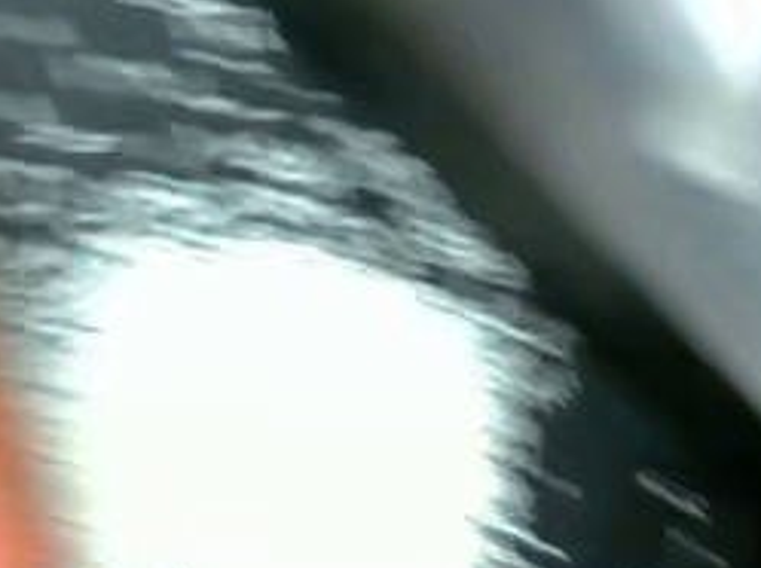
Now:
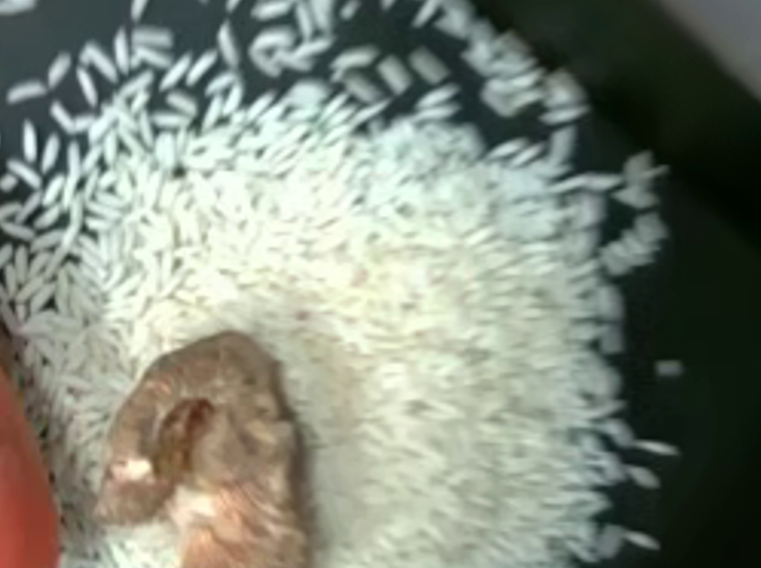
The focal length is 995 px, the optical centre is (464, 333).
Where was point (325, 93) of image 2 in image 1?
[332, 244]
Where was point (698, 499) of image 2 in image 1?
out of view
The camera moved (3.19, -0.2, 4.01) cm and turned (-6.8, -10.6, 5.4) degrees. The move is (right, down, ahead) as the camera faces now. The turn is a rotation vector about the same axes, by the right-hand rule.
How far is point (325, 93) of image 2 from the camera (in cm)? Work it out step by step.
Match in image 1: (332, 244)
Lens distortion: small
With the camera's turn undone = (332, 244) rotated by (6.8, 10.6, -5.4) degrees = (503, 129)
Shift in x = 503 - 325 = 178 px
Pixels from centre = 503 - 464 = 39 px
Depth = (focal length * move right - pixels from centre * move ahead) / shift = (995 * 3.19 - 39 * 4.01) / 178 = (3174.05 - 156.39) / 178 = 3017.66 / 178 = 17.0 cm
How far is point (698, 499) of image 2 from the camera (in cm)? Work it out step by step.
Match in image 1: out of view, so can't triangulate
Estimated depth: about 19.8 cm
